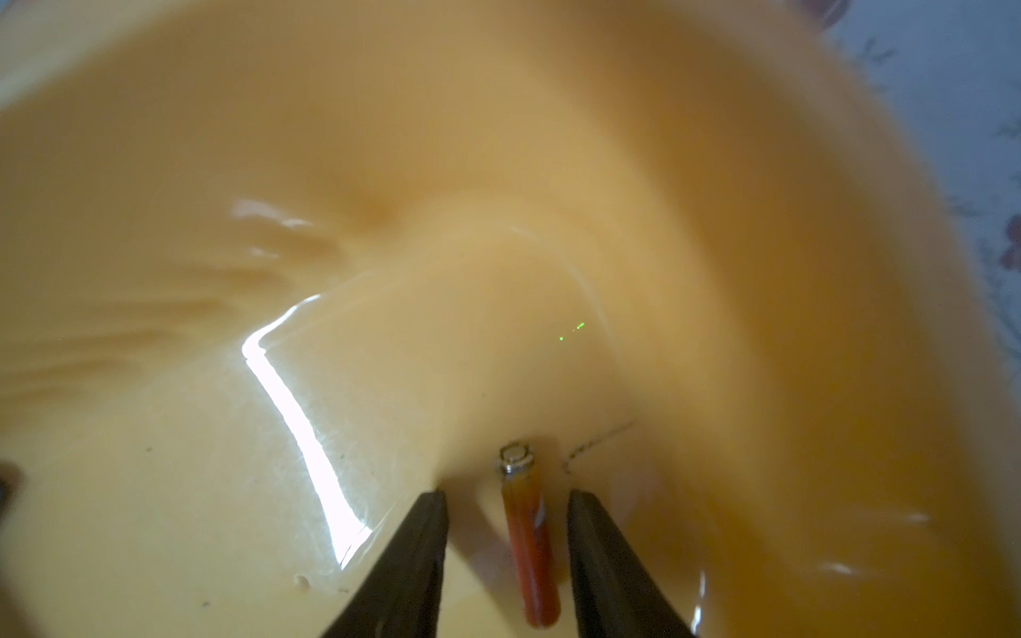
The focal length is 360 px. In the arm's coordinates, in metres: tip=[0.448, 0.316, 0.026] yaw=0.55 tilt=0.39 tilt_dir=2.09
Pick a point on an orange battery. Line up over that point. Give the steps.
Orange battery: at (527, 542)
Where the gripper would land: (508, 516)
Gap right in the picture ≈ 0.005 m
Gap up in the picture ≈ -0.005 m
Picture right, in the arm's axes = (cos(yaw), sin(yaw)) = (cos(0.55), sin(0.55)) = (0.853, 0.523)
Picture up, in the arm's axes = (-sin(yaw), cos(yaw)) = (-0.523, 0.853)
Move = gap right × picture right + gap up × picture up = 0.005 × (0.853, 0.523) + (-0.005) × (-0.523, 0.853) = (0.007, -0.002) m
Goal = tip + move = (0.448, 0.316) + (0.007, -0.002) = (0.455, 0.314) m
Distance to move = √(0.007² + (-0.002)²) = 0.007 m
Lined up already (within 0.02 m)? 0.007 < 0.02, so yes
